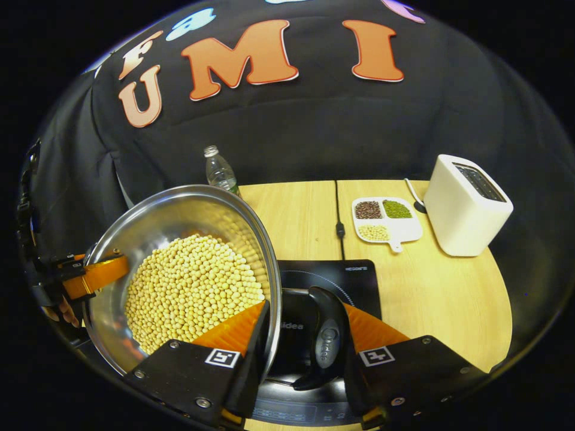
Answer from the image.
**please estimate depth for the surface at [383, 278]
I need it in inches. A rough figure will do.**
11

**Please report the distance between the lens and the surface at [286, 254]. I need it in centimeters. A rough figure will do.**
35

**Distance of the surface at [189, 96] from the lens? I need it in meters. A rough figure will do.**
0.40

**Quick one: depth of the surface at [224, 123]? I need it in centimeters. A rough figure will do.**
49

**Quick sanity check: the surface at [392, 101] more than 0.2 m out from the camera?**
yes

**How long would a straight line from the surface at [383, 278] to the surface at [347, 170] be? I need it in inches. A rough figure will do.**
16

